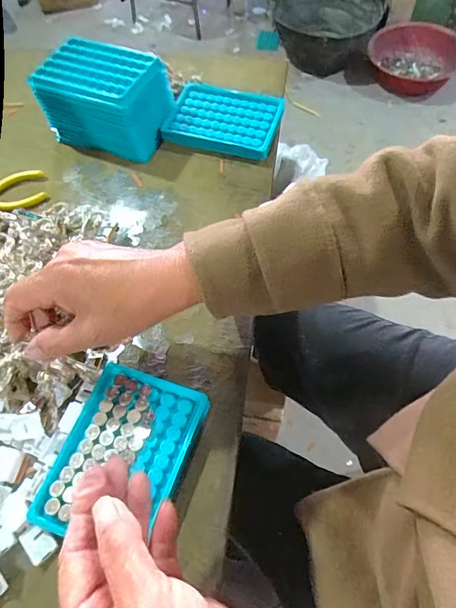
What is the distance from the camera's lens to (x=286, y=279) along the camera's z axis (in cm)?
29.8

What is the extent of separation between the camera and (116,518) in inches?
8.59

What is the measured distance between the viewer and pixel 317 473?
502 mm

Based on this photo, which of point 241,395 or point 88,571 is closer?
point 88,571

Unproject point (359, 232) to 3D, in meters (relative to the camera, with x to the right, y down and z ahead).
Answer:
(0.091, -0.050, 0.296)

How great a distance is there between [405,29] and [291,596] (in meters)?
1.978

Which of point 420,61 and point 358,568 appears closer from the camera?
point 358,568

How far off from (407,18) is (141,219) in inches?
71.20

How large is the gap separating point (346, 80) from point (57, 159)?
1507 mm

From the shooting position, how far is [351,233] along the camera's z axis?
295mm

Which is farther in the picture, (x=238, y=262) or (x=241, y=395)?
(x=241, y=395)

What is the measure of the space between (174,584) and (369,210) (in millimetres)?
246

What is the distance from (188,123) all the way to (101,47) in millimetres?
126

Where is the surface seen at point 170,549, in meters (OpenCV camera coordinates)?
(-0.034, 0.148, 0.259)

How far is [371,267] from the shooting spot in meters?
0.300

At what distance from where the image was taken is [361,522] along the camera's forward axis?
39.5cm

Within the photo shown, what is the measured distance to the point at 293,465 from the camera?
0.501 meters

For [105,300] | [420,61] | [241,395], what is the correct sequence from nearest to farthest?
[105,300], [241,395], [420,61]

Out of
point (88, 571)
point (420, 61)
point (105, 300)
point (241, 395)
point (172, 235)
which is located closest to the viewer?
point (88, 571)

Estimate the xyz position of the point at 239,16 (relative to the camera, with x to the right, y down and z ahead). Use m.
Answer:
(0.050, -1.277, 1.912)

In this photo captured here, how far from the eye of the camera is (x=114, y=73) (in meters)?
0.472

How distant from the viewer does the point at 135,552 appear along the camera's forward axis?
204mm

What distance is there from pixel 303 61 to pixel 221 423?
168.9 cm
